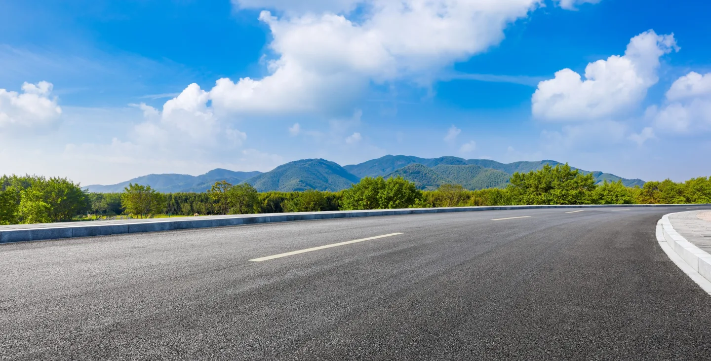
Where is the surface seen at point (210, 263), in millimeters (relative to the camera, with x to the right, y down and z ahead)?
(-1807, 1028, 4488)

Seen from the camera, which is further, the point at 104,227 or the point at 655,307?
the point at 104,227

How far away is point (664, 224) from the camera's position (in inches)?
404

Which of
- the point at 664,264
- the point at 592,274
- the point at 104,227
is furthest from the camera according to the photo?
the point at 104,227

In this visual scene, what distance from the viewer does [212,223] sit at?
32.4 ft

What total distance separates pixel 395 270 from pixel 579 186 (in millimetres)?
66454

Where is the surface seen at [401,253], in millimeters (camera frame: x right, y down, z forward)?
(685, 1092, 5418)

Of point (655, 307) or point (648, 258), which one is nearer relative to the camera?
point (655, 307)

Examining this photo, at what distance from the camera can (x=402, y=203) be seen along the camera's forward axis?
69938 mm

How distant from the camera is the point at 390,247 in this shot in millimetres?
5906

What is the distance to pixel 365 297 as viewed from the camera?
3.12m

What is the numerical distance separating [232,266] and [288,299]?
1518 millimetres

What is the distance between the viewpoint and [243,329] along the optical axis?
238cm

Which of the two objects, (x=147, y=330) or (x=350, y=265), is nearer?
(x=147, y=330)

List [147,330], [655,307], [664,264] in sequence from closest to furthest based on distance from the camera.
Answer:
[147,330] → [655,307] → [664,264]

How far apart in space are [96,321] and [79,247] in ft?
13.4

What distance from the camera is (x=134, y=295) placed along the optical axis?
122 inches

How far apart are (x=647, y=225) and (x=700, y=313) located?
11288 millimetres

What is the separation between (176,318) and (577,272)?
14.3ft

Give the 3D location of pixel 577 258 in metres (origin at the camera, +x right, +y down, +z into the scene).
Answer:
(3.30, 1.16, 5.37)

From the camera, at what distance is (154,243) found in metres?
6.23

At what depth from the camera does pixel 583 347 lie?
2.24m

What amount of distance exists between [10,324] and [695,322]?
4.87 m
